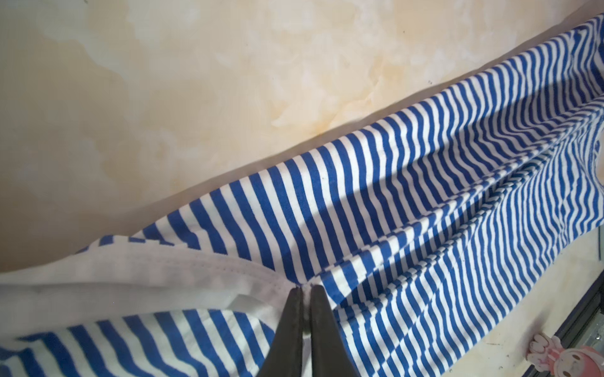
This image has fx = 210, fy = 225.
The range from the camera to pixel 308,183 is 0.113 m.
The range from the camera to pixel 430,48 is 0.131 m.
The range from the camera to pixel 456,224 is 0.160 m.
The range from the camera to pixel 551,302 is 0.255 m.
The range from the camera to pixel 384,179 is 0.133 m.
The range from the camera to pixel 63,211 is 0.083 m.
